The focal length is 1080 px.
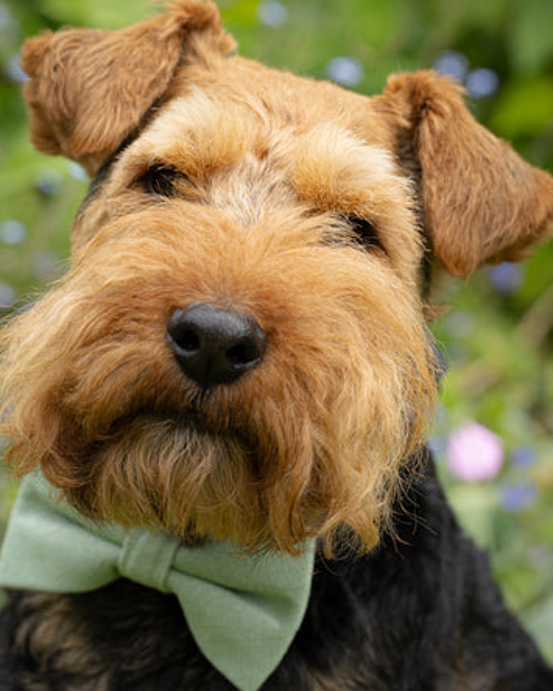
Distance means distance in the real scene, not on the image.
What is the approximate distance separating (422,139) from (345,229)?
0.34m

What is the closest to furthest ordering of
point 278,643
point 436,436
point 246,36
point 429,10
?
1. point 278,643
2. point 436,436
3. point 246,36
4. point 429,10

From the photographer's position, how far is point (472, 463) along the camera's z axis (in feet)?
12.2

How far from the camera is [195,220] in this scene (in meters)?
2.09

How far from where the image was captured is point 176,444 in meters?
1.88

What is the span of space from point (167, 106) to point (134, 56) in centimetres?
13

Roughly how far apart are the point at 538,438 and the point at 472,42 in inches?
98.7

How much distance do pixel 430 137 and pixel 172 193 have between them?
61 centimetres

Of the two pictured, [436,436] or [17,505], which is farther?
[436,436]

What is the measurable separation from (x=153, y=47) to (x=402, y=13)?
330cm

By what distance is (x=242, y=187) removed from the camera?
89.3 inches

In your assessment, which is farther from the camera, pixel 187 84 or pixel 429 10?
pixel 429 10

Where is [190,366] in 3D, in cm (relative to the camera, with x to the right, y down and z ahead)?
(-14, 3, 178)

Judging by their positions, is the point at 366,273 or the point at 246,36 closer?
the point at 366,273

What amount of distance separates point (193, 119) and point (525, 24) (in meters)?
3.81

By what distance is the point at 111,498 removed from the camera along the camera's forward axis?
78.5 inches

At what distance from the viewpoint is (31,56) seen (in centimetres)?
254

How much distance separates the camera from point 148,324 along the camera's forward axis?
181 centimetres

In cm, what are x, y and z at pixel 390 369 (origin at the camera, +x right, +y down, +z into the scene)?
(22, 5, 207)

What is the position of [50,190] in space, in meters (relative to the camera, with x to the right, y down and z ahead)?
(-0.86, -0.59, 4.08)

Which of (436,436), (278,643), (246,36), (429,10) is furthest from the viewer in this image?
(429,10)

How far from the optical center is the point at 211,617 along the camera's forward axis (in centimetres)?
214

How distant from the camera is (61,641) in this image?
90.3 inches
